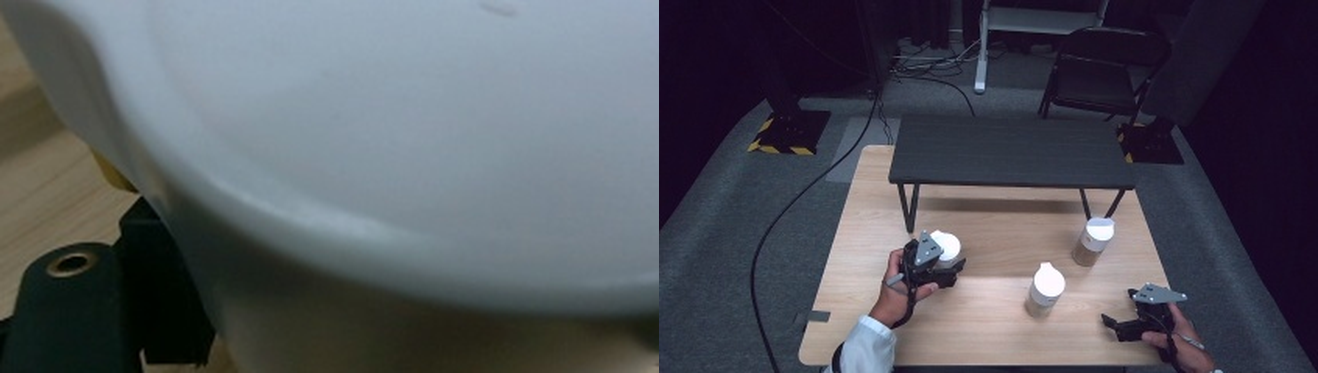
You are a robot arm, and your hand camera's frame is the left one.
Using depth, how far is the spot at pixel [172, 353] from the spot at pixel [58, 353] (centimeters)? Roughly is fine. About 3 centimeters, straight-line.
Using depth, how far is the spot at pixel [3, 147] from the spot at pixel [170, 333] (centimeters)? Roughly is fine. About 16 centimeters, straight-line.
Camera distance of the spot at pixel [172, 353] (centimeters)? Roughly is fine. About 9 centimeters from the camera.
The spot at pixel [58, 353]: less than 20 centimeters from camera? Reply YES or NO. YES
